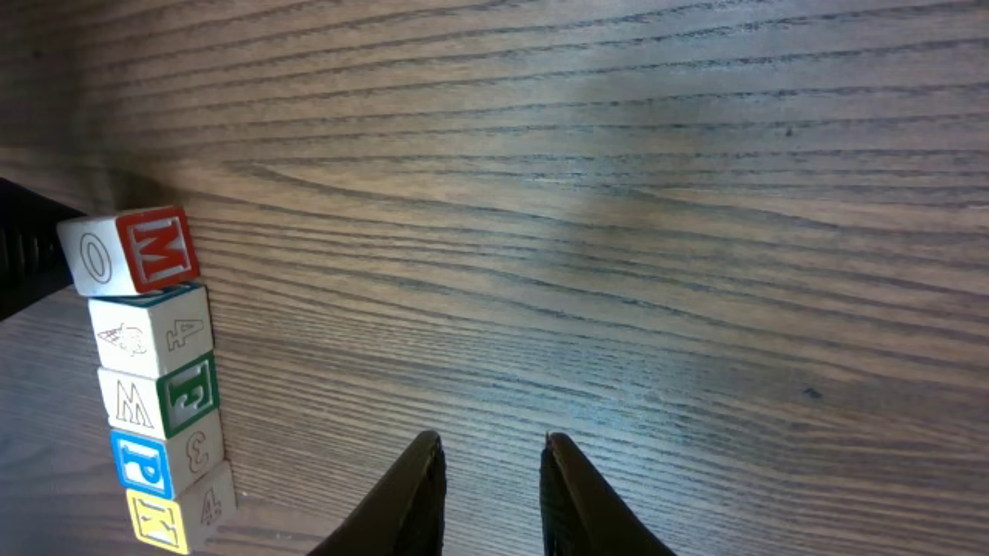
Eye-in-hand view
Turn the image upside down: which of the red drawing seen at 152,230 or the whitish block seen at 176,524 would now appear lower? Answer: The red drawing.
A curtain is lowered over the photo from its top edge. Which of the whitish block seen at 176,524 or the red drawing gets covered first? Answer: The red drawing.
